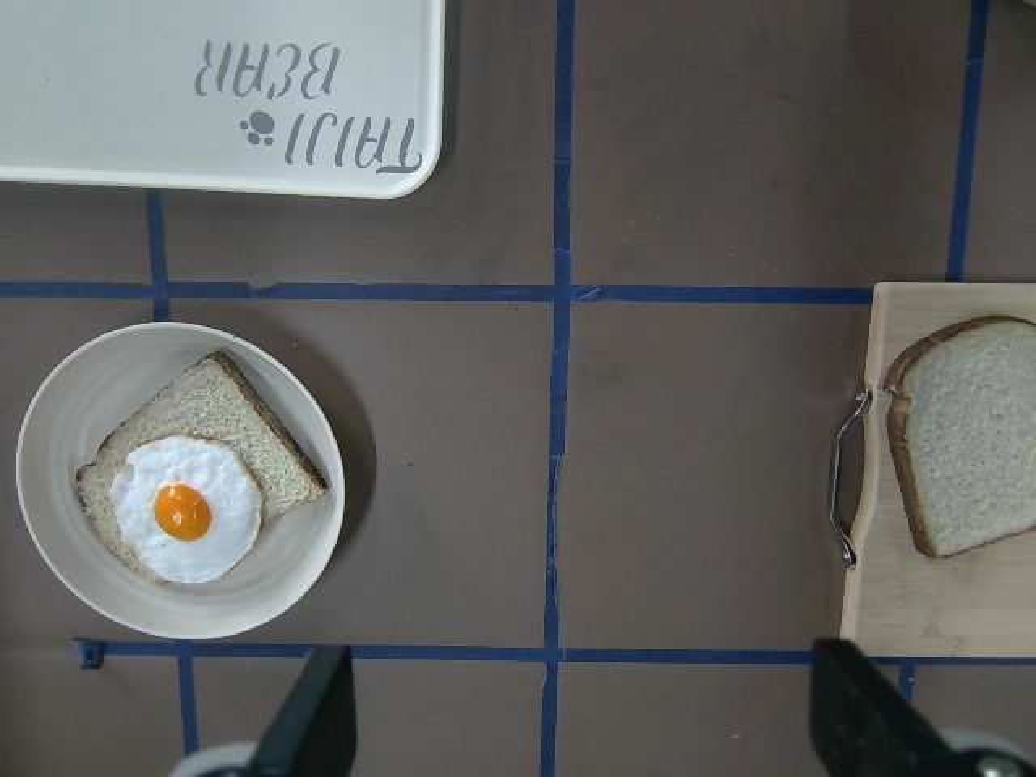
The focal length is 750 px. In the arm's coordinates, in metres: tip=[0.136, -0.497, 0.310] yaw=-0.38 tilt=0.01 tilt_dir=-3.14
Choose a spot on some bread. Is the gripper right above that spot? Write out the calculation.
Bread: pixel (962, 384)
Going straight down, the gripper lands at: (544, 424)
Gap right in the image ≈ 0.244 m
Gap up in the image ≈ 0.023 m
Image right, in the arm's axes = (cos(yaw), sin(yaw)) = (cos(-0.38), sin(-0.38)) = (0.929, -0.371)
Image up, in the arm's axes = (-sin(yaw), cos(yaw)) = (0.371, 0.929)
Move = gap right · image right + gap up · image up = 0.244 · (0.929, -0.371) + 0.023 · (0.371, 0.929) = (0.235, -0.069) m
New position = tip + move = (0.136, -0.497) + (0.235, -0.069) = (0.371, -0.566) m
Length of the move = √(0.235² + (-0.069)²) = 0.245 m
Lined up (within 0.02 m)? 0.245 ≥ 0.02, so no
